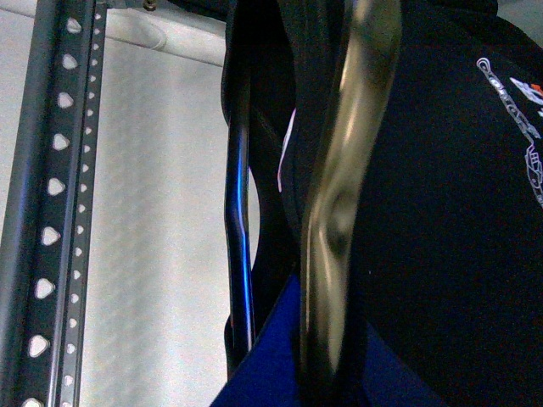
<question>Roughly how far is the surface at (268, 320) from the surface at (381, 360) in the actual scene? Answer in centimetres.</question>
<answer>2.3 cm</answer>
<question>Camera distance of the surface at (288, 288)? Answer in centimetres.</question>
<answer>7.9 cm</answer>
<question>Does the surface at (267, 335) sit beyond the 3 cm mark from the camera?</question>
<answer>Yes</answer>
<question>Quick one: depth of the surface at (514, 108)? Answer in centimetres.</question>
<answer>29.4 cm</answer>
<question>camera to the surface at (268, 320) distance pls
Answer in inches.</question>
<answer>2.7 in</answer>
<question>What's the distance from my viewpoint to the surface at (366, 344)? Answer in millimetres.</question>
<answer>64 mm</answer>
